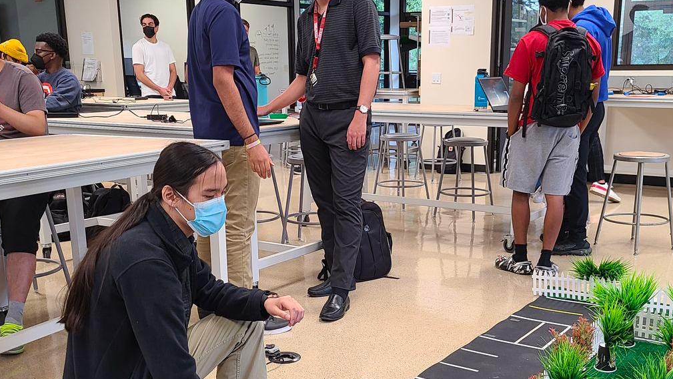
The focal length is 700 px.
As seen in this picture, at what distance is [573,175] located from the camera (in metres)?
3.92

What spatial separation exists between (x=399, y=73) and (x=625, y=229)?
17.9 feet

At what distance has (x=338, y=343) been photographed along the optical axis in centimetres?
283

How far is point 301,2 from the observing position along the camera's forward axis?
11820 millimetres

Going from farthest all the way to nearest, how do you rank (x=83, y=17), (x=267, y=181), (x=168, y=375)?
(x=83, y=17)
(x=267, y=181)
(x=168, y=375)

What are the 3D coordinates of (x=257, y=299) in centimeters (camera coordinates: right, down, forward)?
(-21, 29, 188)

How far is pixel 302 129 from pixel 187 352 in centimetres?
186

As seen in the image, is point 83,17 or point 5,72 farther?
point 83,17

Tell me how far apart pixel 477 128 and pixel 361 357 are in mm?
5259

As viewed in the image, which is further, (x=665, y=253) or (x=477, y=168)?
(x=477, y=168)

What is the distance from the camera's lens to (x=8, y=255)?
294cm

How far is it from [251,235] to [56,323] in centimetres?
86

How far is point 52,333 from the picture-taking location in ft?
9.06

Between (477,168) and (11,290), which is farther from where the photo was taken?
(477,168)

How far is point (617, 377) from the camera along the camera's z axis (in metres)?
2.23

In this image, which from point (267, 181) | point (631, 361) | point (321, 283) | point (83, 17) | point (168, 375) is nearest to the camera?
point (168, 375)

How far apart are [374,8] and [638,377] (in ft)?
6.35

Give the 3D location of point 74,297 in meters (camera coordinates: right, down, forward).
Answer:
(-0.60, 0.25, 1.65)

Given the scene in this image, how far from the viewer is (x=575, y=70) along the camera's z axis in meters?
3.36

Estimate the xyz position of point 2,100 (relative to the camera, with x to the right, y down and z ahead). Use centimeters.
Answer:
(-141, -37, 311)

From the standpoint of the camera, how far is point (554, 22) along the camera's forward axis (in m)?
3.48

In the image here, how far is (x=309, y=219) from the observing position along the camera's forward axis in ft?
17.2

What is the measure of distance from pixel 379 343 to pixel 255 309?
1.05m
